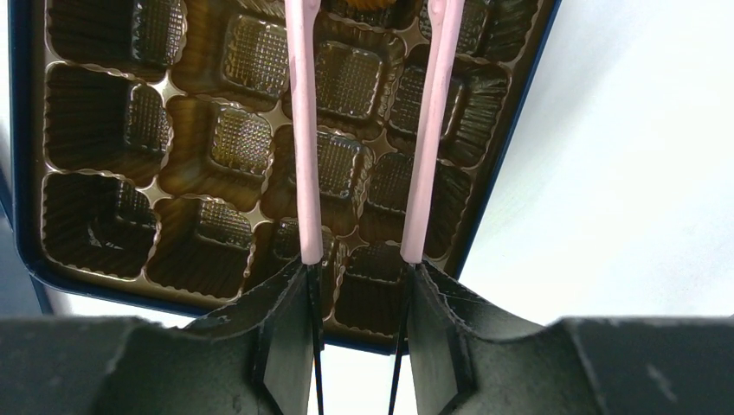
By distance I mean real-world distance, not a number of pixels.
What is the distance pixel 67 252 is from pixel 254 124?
10.2cm

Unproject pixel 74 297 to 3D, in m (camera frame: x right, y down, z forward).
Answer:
(-0.173, 0.053, 0.221)

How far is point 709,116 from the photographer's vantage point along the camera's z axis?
204 millimetres

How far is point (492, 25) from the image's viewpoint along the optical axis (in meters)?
0.176

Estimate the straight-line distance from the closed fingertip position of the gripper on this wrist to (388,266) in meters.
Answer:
0.066

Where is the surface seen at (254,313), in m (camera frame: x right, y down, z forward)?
(-0.024, 0.022, 0.079)

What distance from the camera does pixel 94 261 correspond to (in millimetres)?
169

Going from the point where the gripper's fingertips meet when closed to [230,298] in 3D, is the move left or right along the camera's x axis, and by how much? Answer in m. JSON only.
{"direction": "left", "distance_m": 0.059}

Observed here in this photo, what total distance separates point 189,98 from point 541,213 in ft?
0.629

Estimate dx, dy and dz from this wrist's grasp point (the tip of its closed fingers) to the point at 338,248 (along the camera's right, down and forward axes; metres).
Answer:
(-0.010, 0.001, 0.017)

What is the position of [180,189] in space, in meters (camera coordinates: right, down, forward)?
(-0.080, -0.008, 0.161)

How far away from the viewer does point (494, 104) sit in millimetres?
153

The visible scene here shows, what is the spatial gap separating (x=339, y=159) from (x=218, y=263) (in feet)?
0.271

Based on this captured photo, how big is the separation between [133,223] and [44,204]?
52 mm

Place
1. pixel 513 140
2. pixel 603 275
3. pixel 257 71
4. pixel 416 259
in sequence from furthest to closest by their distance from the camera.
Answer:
1. pixel 603 275
2. pixel 513 140
3. pixel 257 71
4. pixel 416 259

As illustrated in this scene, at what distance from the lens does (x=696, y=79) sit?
19.8 centimetres

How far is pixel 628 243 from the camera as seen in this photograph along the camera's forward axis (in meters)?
0.225

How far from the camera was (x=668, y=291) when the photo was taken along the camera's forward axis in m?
0.236

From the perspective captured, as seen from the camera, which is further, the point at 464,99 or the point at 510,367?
the point at 464,99

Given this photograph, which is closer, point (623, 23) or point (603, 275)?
point (623, 23)

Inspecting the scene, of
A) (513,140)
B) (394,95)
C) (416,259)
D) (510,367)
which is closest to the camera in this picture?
(510,367)

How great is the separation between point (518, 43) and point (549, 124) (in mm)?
71

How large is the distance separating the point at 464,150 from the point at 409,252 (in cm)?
6.9

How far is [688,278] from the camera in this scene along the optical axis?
23.4 centimetres

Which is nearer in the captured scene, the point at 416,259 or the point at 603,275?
the point at 416,259

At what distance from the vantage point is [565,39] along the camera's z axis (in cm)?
19.0

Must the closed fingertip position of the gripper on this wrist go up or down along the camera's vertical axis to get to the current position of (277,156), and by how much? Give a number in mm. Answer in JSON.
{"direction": "up", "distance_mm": 39}
